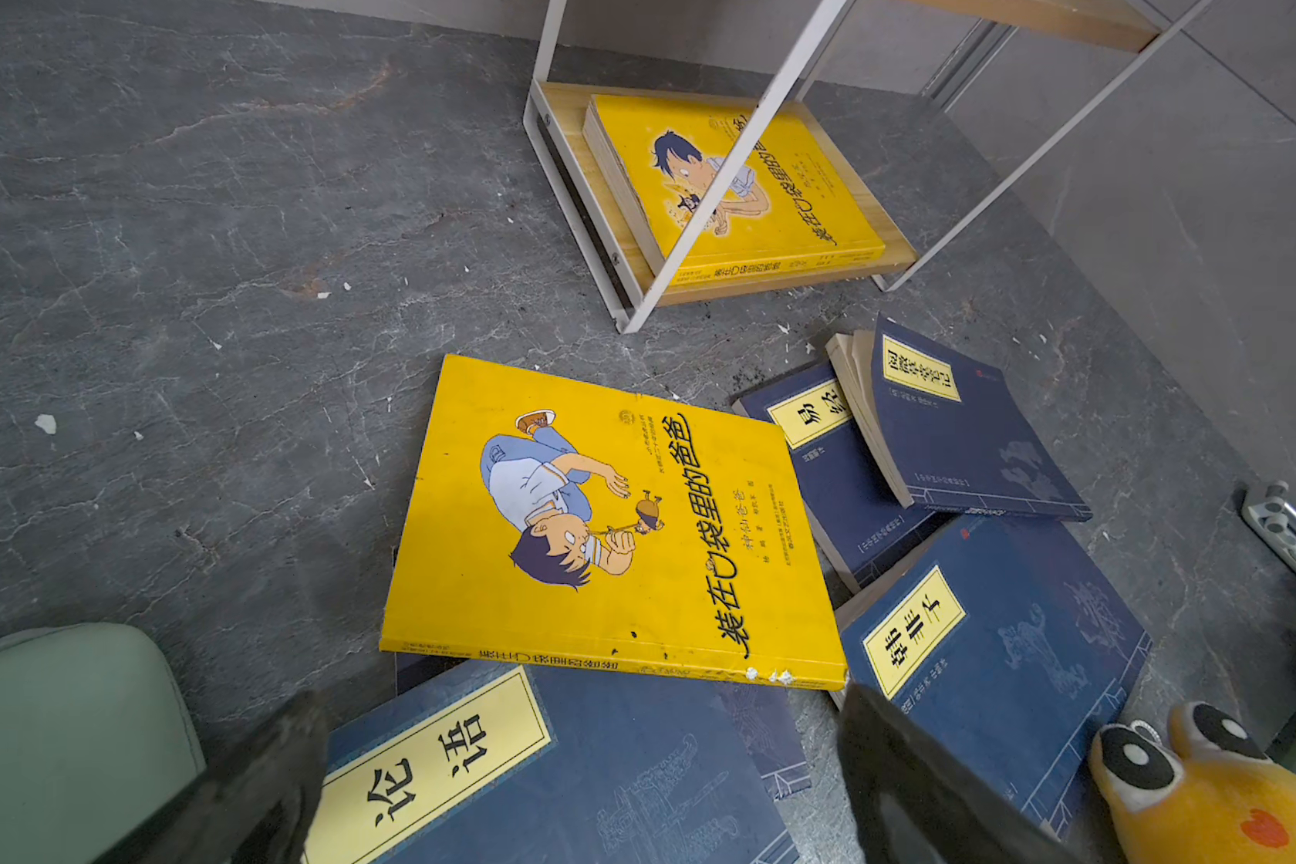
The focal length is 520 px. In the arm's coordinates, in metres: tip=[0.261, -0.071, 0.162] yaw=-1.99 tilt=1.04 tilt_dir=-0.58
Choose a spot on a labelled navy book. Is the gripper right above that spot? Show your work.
Labelled navy book: pixel (958, 450)
Spot straight below the gripper: (492, 755)
Gap right in the picture ≈ 0.310 m
Gap up in the picture ≈ 0.171 m
Picture right, in the arm's axes = (cos(yaw), sin(yaw)) = (cos(-1.99), sin(-1.99)) = (-0.407, -0.913)
Picture up, in the arm's axes = (-sin(yaw), cos(yaw)) = (0.913, -0.407)
Move = gap right × picture right + gap up × picture up = 0.310 × (-0.407, -0.913) + 0.171 × (0.913, -0.407) = (0.030, -0.353) m
Target = tip + move = (0.261, -0.071) + (0.030, -0.353) = (0.291, -0.424) m
Distance to move = √(0.030² + (-0.353)²) = 0.354 m
Lined up (within 0.02 m)? 0.354 ≥ 0.02, so no
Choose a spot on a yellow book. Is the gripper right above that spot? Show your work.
Yellow book: pixel (609, 534)
Spot straight below the gripper: (492, 755)
Gap right in the picture ≈ 0.049 m
Gap up in the picture ≈ 0.086 m
Picture right, in the arm's axes = (cos(yaw), sin(yaw)) = (cos(-1.99), sin(-1.99)) = (-0.407, -0.913)
Picture up, in the arm's axes = (-sin(yaw), cos(yaw)) = (0.913, -0.407)
Move = gap right × picture right + gap up × picture up = 0.049 × (-0.407, -0.913) + 0.086 × (0.913, -0.407) = (0.059, -0.080) m
Target = tip + move = (0.261, -0.071) + (0.059, -0.080) = (0.320, -0.151) m
Distance to move = √(0.059² + (-0.080)²) = 0.099 m
Lined up (within 0.02 m)? 0.099 ≥ 0.02, so no
